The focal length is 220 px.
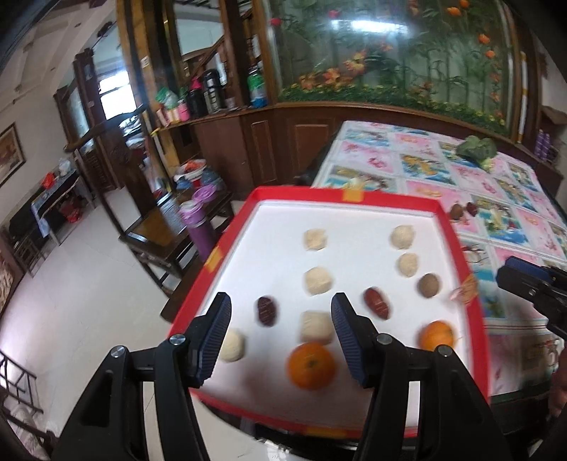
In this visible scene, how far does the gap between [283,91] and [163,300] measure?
1537 millimetres

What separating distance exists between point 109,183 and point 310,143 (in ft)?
10.931

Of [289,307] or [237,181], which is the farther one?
[237,181]

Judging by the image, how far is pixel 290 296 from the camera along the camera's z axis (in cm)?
19.6

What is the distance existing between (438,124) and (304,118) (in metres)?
0.883

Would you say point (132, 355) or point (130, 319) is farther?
point (130, 319)

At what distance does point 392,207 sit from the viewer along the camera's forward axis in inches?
10.35

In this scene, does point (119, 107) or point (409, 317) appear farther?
point (119, 107)

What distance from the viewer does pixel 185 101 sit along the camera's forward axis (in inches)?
49.33

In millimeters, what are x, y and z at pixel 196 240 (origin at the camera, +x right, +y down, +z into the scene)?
(-222, 1, 543)

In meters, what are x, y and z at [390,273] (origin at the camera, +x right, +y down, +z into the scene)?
(0.109, 0.033, 0.198)

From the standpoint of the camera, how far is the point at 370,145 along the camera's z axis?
48.1 centimetres

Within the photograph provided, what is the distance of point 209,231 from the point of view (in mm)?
549

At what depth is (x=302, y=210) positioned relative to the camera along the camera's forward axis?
0.292 metres

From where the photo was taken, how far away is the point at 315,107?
119.5 centimetres

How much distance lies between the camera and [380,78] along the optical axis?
986 mm

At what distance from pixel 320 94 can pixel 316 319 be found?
143.7 centimetres

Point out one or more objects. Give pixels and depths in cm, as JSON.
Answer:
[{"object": "red-rimmed tray", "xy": [354, 195], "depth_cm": 26.9}]
